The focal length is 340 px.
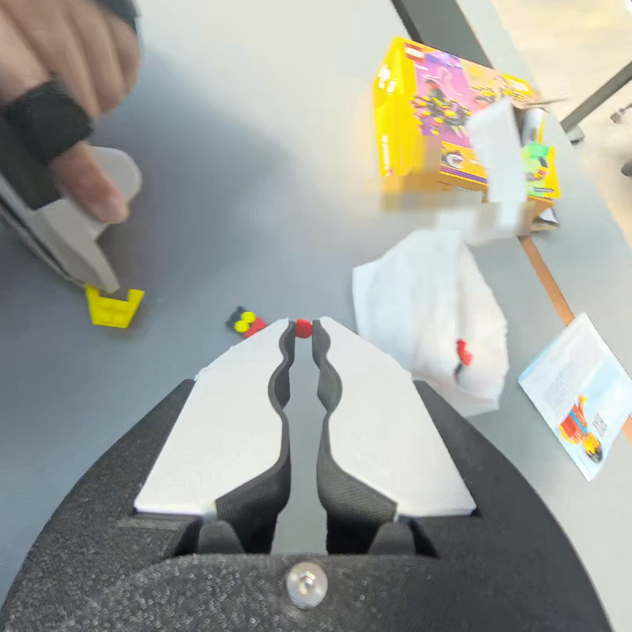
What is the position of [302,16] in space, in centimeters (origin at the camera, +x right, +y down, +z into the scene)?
(-1.5, -28.6, 36.2)

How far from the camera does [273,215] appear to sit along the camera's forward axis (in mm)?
274

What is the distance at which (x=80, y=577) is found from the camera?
4.8cm

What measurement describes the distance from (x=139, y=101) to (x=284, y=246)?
0.150 metres

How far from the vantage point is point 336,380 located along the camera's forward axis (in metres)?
0.094

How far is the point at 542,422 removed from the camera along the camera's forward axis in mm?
296

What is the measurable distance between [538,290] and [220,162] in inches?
12.62

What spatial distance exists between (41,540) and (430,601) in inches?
2.53

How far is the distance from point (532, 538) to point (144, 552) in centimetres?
6.7

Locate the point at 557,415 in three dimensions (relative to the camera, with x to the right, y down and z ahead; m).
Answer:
(0.212, 0.090, 0.297)

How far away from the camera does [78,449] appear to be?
0.583 ft

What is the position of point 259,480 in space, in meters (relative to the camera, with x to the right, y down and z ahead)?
(-0.011, 0.033, 0.064)

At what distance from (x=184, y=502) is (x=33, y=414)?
0.177 metres

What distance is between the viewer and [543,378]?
306 mm

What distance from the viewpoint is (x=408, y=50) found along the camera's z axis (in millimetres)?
324

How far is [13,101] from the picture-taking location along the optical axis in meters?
0.138

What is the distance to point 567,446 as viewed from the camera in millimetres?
290
